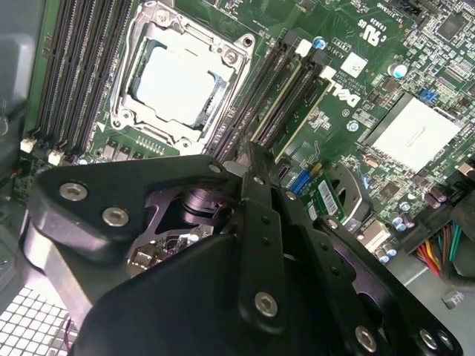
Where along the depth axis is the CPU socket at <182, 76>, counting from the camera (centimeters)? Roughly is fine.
19 centimeters.
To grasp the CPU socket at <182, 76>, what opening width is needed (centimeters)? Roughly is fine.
8 centimeters.
